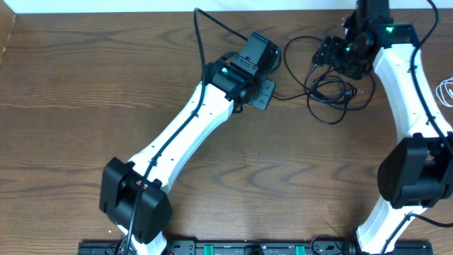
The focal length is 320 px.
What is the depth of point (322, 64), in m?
0.754
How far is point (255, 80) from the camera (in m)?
0.636
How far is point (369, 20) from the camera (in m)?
0.615
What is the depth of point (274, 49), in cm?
58.4
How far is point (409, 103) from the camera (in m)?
0.487
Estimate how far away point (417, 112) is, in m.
0.477
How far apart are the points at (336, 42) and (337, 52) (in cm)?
2.1
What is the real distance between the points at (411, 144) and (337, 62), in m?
0.333
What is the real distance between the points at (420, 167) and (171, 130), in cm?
35.7
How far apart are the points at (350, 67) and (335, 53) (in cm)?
4.7
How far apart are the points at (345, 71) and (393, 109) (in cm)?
23.2
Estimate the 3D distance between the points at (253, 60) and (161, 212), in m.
0.296
